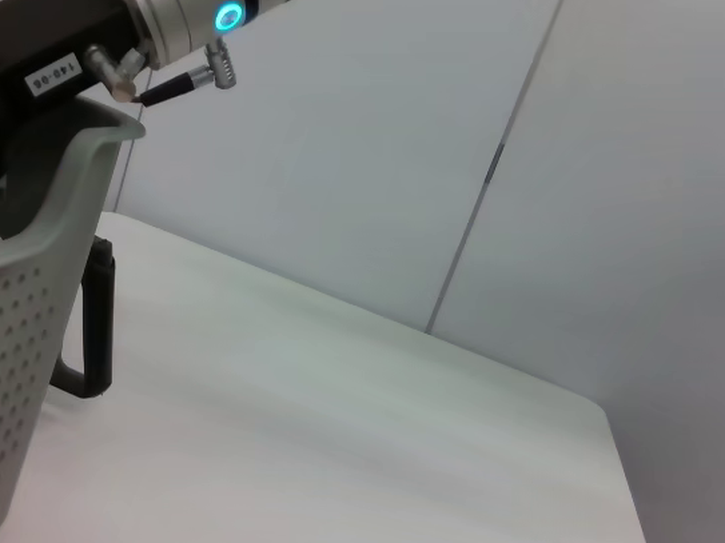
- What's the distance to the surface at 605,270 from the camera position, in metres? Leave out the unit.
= 0.835
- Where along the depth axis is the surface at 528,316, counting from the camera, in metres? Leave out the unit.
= 0.858
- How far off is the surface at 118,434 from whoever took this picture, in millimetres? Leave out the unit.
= 468
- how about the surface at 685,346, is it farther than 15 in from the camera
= Yes
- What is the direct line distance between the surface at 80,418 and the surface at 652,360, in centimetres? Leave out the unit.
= 58.8
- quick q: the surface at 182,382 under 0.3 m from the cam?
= No
